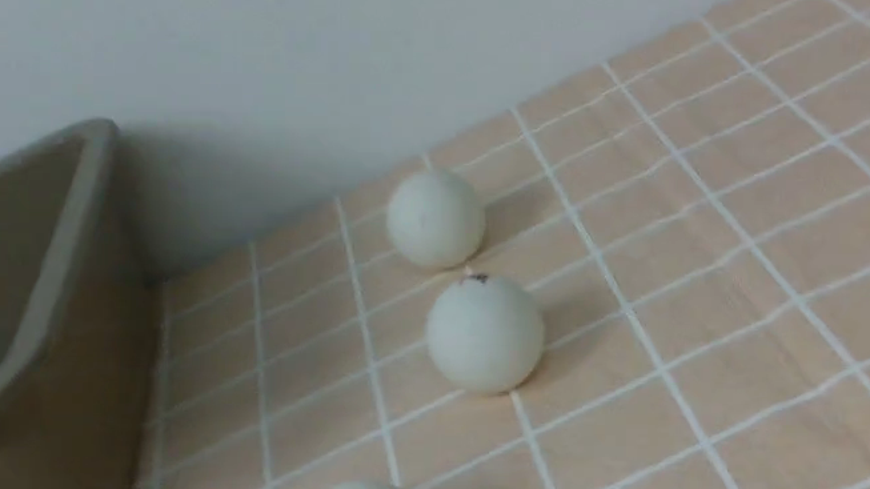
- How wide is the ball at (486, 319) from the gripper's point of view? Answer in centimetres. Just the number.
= 3.9
